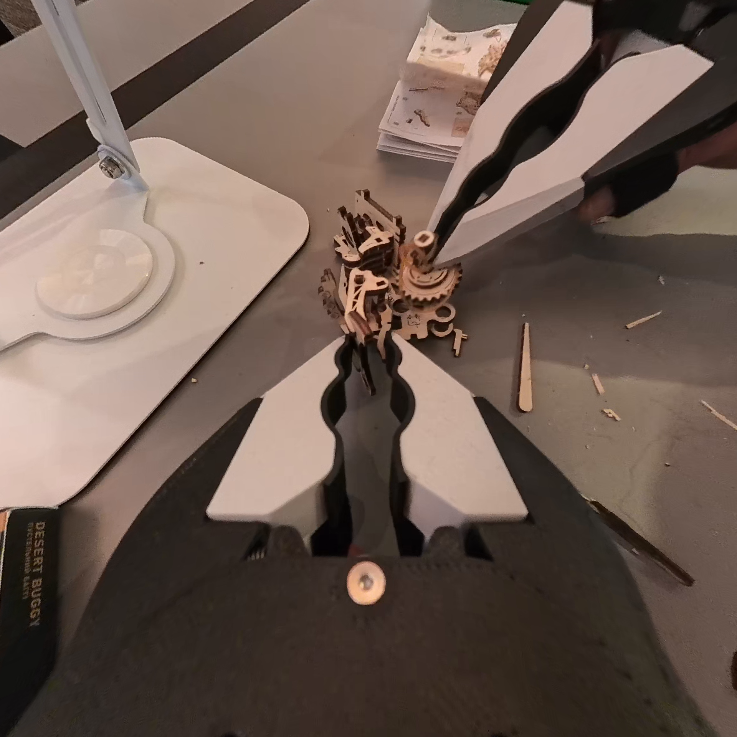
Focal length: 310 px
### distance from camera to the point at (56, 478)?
Approximately 14.7 cm.

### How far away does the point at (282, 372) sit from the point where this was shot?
Approximately 17.1 cm.

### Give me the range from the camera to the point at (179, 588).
Approximately 5.2 cm.

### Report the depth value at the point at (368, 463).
Approximately 15.5 cm.

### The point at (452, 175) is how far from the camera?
Approximately 14.2 cm.

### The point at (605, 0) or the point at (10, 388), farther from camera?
The point at (10, 388).

